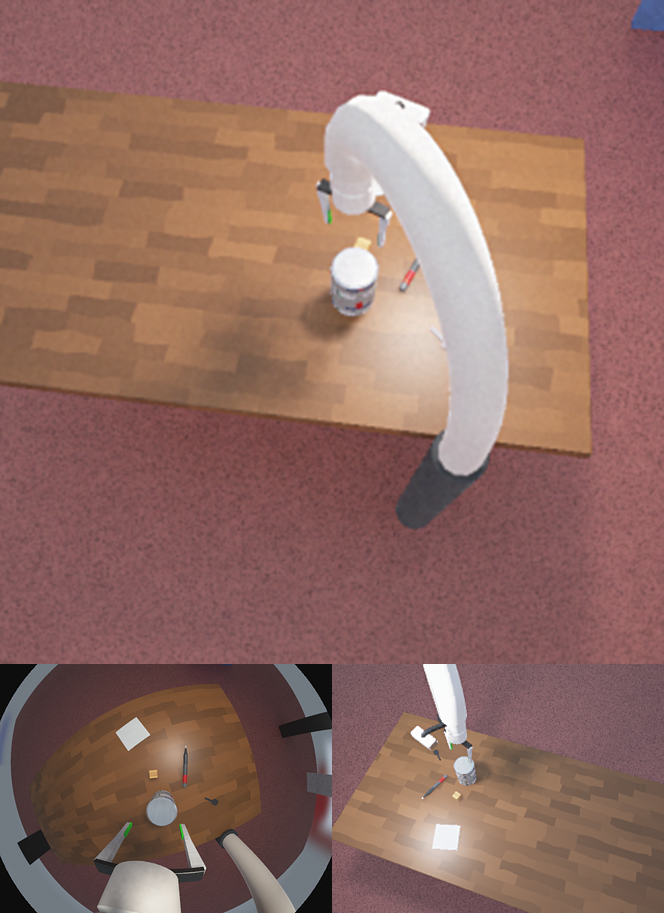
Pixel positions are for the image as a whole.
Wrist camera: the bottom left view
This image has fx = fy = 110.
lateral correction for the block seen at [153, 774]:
left
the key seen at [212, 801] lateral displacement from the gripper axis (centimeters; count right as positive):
17.9
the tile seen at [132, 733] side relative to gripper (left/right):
left
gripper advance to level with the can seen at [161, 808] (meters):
0.081
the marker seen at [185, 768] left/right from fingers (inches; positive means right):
3.0
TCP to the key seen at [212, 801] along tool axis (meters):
0.189
